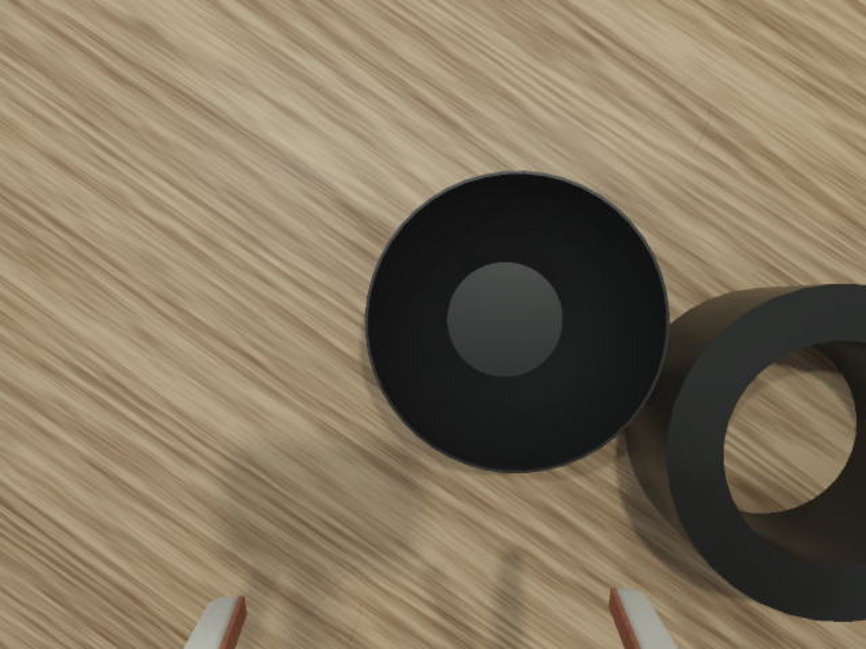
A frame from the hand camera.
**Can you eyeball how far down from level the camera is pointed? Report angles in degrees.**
87 deg.

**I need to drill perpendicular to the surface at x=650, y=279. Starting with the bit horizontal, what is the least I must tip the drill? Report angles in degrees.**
10 deg.

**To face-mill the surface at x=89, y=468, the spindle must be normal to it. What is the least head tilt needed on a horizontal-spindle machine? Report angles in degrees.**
90 deg.

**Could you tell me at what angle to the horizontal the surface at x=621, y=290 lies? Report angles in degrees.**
59 deg.

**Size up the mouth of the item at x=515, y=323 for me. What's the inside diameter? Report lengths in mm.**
101mm.

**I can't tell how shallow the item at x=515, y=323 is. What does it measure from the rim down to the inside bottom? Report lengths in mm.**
45mm.

